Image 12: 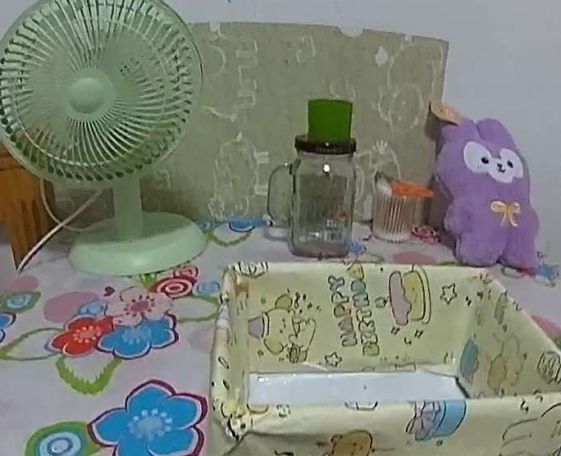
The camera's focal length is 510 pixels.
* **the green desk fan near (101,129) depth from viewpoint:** 460 millimeters
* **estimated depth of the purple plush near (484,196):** 609 millimeters
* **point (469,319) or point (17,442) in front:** point (17,442)
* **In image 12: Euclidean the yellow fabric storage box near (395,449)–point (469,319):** 176 millimeters
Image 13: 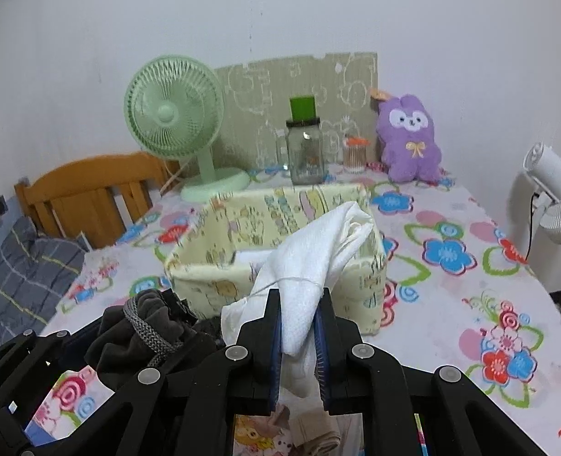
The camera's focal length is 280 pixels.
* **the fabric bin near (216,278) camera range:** 229 millimeters
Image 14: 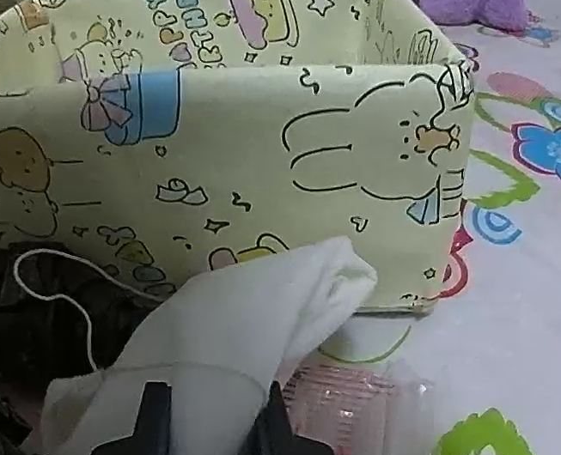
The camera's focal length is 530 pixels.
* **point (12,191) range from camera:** 153 millimeters
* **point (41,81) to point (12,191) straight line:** 131 millimeters
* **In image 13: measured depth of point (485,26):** 435 millimeters
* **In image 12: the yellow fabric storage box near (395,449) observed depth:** 210 millimeters
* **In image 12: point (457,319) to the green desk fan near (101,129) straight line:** 359 millimeters
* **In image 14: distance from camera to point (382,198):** 158 millimeters
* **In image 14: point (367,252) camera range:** 170 millimeters
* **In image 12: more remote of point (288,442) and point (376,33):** point (376,33)
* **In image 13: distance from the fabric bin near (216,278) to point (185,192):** 459 millimeters
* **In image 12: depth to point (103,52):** 435 millimeters
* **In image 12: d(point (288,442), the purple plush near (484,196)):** 500 millimeters
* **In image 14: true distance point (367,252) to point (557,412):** 90 millimeters
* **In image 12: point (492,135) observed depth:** 666 millimeters
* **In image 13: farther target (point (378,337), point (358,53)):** point (358,53)
